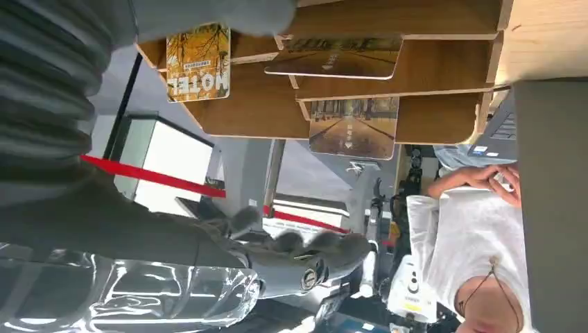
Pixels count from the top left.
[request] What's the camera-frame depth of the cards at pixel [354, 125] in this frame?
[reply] 0.185 m
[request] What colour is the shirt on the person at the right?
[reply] The person's shirt is white.
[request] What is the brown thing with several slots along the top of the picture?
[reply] A wooden card rack
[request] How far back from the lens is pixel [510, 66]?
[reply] 0.303 m
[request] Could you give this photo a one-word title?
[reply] Robotics
